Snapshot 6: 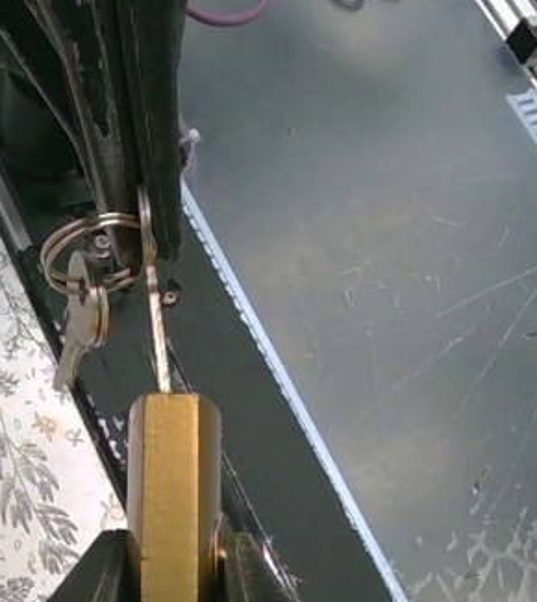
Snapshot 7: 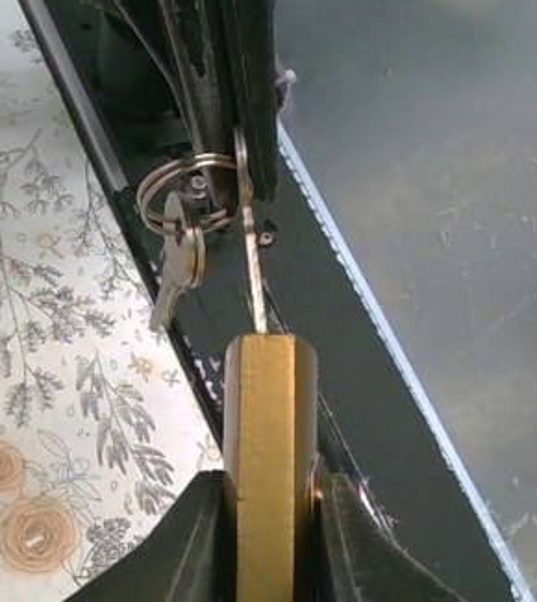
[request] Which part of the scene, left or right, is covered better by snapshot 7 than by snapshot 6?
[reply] Left
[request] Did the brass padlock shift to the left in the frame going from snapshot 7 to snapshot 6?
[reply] Yes
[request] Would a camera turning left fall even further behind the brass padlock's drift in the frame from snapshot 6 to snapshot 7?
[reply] Yes
